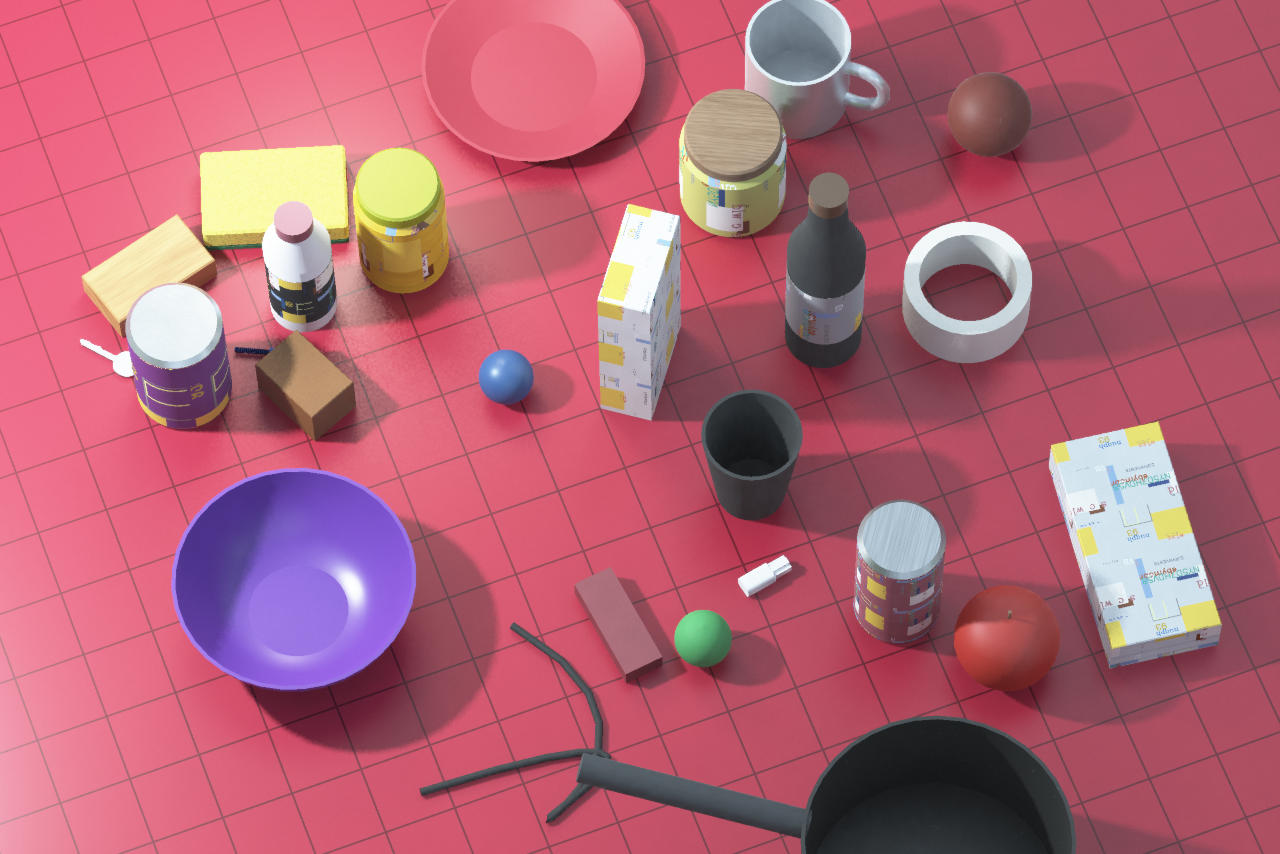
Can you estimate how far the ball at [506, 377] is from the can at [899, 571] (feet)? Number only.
1.2
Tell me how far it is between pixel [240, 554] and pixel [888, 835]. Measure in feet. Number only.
1.8
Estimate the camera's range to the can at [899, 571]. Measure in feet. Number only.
14.3
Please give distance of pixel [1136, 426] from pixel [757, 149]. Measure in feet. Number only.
1.2
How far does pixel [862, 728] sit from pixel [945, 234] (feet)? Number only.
1.3
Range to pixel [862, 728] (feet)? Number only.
14.6
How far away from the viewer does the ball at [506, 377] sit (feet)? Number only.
14.9
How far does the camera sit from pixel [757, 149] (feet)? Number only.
15.0
